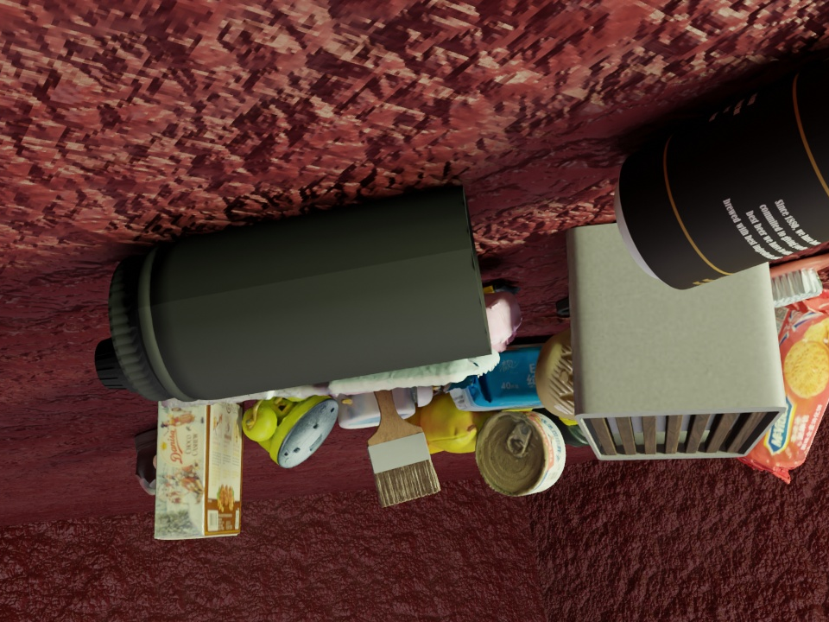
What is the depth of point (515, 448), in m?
0.79
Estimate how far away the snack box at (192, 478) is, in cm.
69.1
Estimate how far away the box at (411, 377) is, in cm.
50.1
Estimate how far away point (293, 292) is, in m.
0.36
